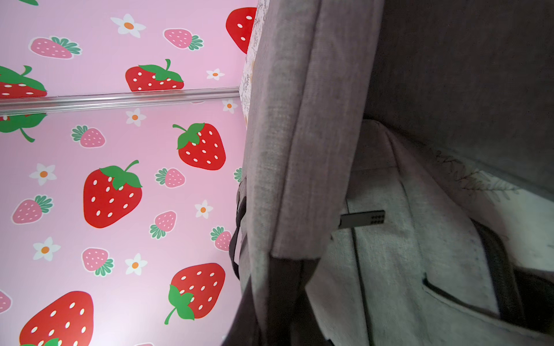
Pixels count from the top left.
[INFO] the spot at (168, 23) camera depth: 47 centimetres
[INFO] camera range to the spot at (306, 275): 6 centimetres
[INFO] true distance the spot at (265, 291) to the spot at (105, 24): 63 centimetres
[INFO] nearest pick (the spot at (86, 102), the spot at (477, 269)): the spot at (477, 269)
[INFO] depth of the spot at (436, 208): 12 centimetres
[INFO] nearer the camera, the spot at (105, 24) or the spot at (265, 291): the spot at (265, 291)
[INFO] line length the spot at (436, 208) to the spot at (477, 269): 3 centimetres
